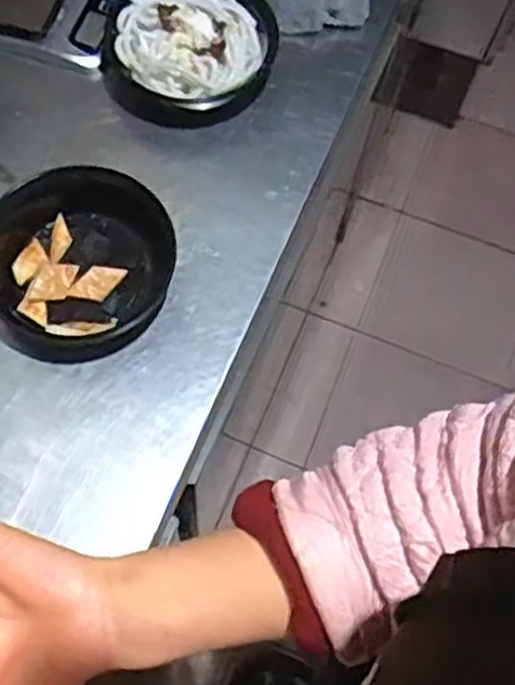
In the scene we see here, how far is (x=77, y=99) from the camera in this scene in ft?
2.686

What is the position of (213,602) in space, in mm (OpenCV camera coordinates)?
(-23, 136, 426)

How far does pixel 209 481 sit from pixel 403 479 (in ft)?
3.763

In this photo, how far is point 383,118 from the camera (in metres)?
1.854

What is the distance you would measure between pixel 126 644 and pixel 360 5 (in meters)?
0.726

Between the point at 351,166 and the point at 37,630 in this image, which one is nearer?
the point at 37,630

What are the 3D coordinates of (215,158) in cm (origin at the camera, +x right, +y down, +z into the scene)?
(-4.3, -18.7, 80.3)

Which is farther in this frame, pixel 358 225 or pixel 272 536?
pixel 358 225

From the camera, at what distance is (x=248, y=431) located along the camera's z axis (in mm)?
1592

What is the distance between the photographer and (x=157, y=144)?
32.12 inches

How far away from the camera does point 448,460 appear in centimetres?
40.9

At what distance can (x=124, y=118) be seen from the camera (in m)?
0.820

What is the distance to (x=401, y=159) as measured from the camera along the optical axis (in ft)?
6.219

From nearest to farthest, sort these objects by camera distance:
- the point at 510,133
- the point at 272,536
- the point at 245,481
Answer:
the point at 272,536 → the point at 245,481 → the point at 510,133

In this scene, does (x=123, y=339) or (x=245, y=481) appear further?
(x=245, y=481)

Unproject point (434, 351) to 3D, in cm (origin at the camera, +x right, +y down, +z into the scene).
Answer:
(37.8, 1.8, 174.3)

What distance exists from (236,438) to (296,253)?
43.3cm

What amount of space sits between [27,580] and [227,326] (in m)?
0.348

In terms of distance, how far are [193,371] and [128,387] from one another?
59 millimetres

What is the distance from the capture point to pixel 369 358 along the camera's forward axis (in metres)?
1.744

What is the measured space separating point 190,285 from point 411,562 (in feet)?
1.333

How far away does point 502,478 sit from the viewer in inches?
14.67

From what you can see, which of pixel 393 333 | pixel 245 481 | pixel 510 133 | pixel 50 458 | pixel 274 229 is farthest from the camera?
pixel 510 133
